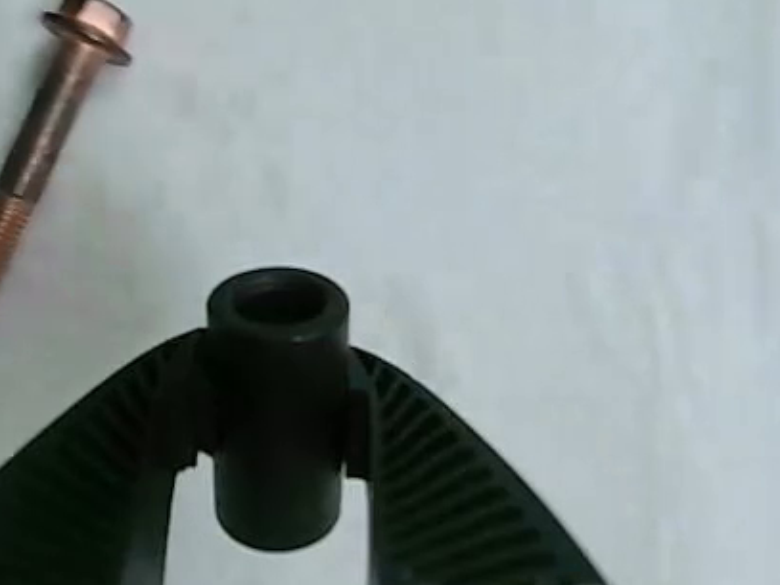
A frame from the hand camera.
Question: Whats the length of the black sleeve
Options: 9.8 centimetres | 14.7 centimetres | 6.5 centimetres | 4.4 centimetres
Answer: 4.4 centimetres

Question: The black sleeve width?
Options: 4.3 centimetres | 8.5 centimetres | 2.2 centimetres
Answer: 2.2 centimetres

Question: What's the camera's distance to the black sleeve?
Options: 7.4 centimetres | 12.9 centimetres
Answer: 12.9 centimetres

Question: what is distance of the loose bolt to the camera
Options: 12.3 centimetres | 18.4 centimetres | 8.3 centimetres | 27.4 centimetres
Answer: 18.4 centimetres

